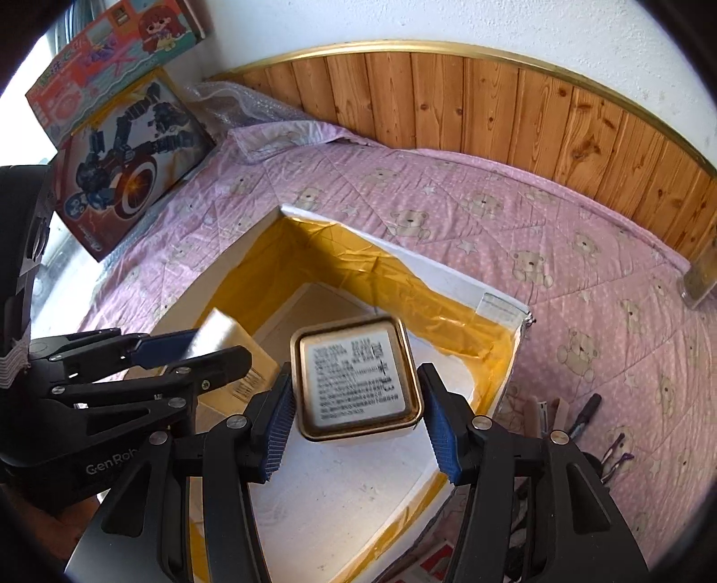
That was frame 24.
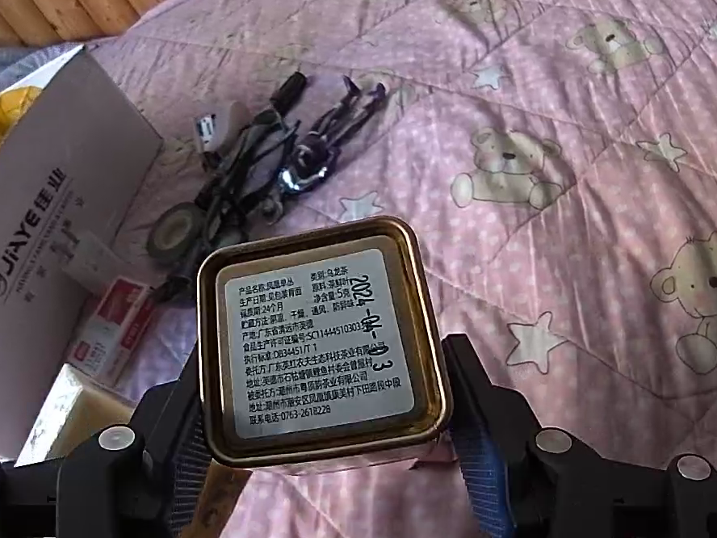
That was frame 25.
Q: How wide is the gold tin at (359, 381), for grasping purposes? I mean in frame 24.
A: Close to 44 millimeters.
